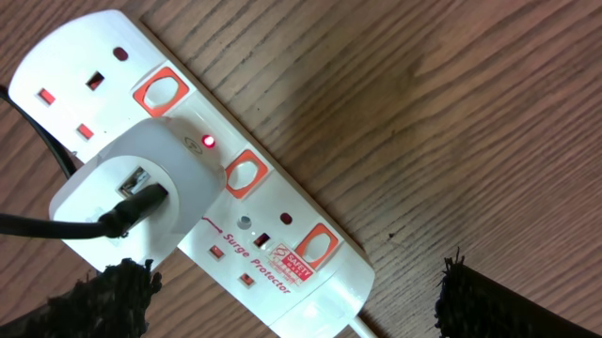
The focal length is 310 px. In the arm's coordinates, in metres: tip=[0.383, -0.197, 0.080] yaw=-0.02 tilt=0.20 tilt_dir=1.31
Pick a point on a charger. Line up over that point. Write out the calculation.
Charger: at (132, 203)
Spot straight below the gripper: (293, 205)
Gap right in the picture ≈ -0.054 m
Gap up in the picture ≈ 0.021 m
Picture right, in the arm's axes = (cos(yaw), sin(yaw)) = (cos(-0.02), sin(-0.02)) = (1.000, -0.020)
Picture up, in the arm's axes = (-sin(yaw), cos(yaw)) = (0.020, 1.000)
Move = gap right * picture right + gap up * picture up = -0.054 * (1.000, -0.020) + 0.021 * (0.020, 1.000) = (-0.054, 0.022) m
Goal = tip + move = (0.383, -0.197) + (-0.054, 0.022) = (0.329, -0.175) m
Distance to move = sqrt((-0.054)^2 + 0.022^2) = 0.058 m
Lined up before the move (within 0.02 m)? 0.058 >= 0.02, so no
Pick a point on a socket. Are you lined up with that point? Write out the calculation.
Socket: at (293, 238)
Spot straight below the gripper: (293, 205)
Gap right in the picture ≈ -0.001 m
Gap up in the picture ≈ -0.017 m
Picture right, in the arm's axes = (cos(yaw), sin(yaw)) = (cos(-0.02), sin(-0.02)) = (1.000, -0.020)
Picture up, in the arm's axes = (-sin(yaw), cos(yaw)) = (0.020, 1.000)
Move = gap right * picture right + gap up * picture up = -0.001 * (1.000, -0.020) + (-0.017) * (0.020, 1.000) = (-0.001, -0.017) m
Goal = tip + move = (0.383, -0.197) + (-0.001, -0.017) = (0.382, -0.214) m
Distance to move = sqrt((-0.001)^2 + (-0.017)^2) = 0.017 m
Lined up (within 0.02 m)? 0.017 < 0.02, so yes
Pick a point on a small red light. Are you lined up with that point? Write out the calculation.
Small red light: at (208, 142)
Spot straight below the gripper: (293, 205)
Gap right in the picture ≈ -0.041 m
Gap up in the picture ≈ 0.033 m
Picture right, in the arm's axes = (cos(yaw), sin(yaw)) = (cos(-0.02), sin(-0.02)) = (1.000, -0.020)
Picture up, in the arm's axes = (-sin(yaw), cos(yaw)) = (0.020, 1.000)
Move = gap right * picture right + gap up * picture up = -0.041 * (1.000, -0.020) + 0.033 * (0.020, 1.000) = (-0.040, 0.034) m
Goal = tip + move = (0.383, -0.197) + (-0.040, 0.034) = (0.343, -0.163) m
Distance to move = sqrt((-0.040)^2 + 0.034^2) = 0.052 m
Lined up (within 0.02 m)? 0.052 >= 0.02, so no
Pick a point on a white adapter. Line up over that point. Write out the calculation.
White adapter: at (112, 183)
Spot straight below the gripper: (293, 205)
Gap right in the picture ≈ -0.070 m
Gap up in the picture ≈ 0.023 m
Picture right, in the arm's axes = (cos(yaw), sin(yaw)) = (cos(-0.02), sin(-0.02)) = (1.000, -0.020)
Picture up, in the arm's axes = (-sin(yaw), cos(yaw)) = (0.020, 1.000)
Move = gap right * picture right + gap up * picture up = -0.070 * (1.000, -0.020) + 0.023 * (0.020, 1.000) = (-0.070, 0.024) m
Goal = tip + move = (0.383, -0.197) + (-0.070, 0.024) = (0.313, -0.173) m
Distance to move = sqrt((-0.070)^2 + 0.024^2) = 0.074 m
Lined up before the move (within 0.02 m)? 0.074 >= 0.02, so no
